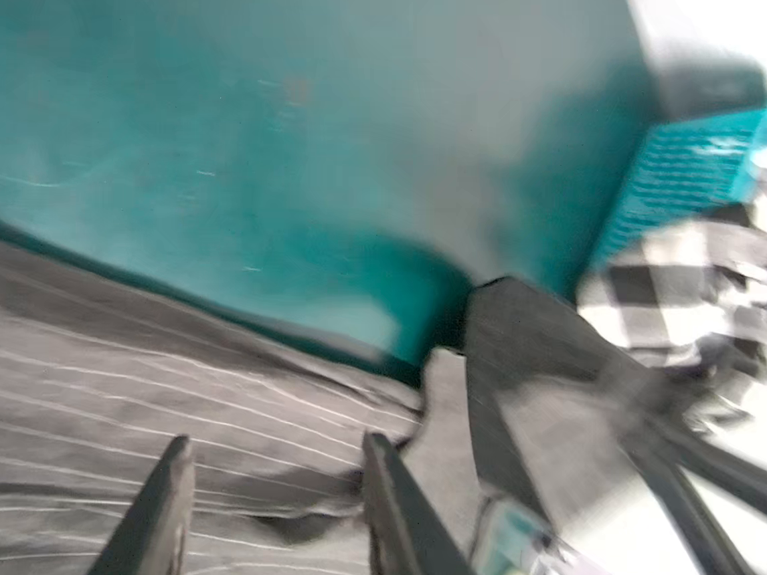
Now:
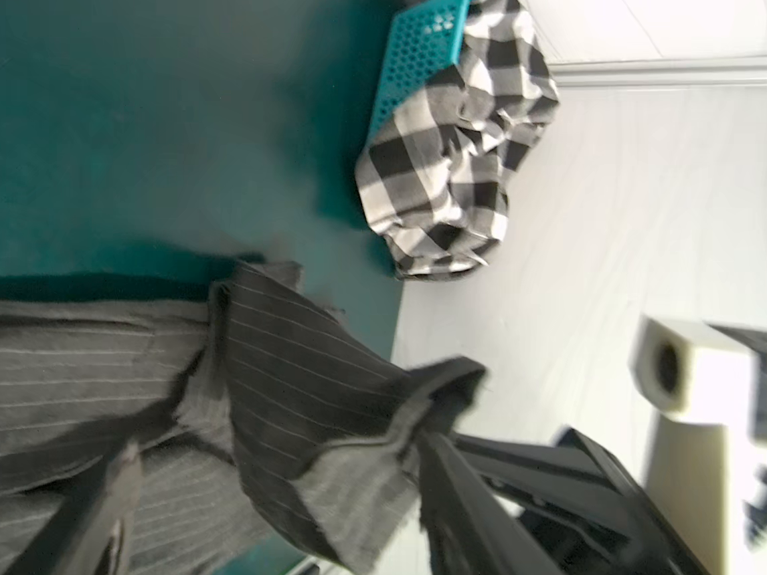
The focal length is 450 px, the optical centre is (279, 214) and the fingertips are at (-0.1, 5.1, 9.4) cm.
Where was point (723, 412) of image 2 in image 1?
out of view
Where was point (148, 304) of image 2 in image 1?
[376, 379]
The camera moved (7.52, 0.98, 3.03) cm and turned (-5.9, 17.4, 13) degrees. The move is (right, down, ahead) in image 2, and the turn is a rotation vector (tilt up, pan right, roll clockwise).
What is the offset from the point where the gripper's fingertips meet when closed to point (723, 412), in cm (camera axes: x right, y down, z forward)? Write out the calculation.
In image 1: out of view, so can't triangulate
Depth by eye ~ 15.1 cm
Right of the camera ~ 15.0 cm
Down from the camera ~ 6.3 cm
Offset = (right, down, depth) - fingertips = (15.0, 6.3, 15.1) - (-0.1, 5.1, 9.4) = (15.1, 1.2, 5.7) cm
If I closed now, would that point be between the fingertips? no
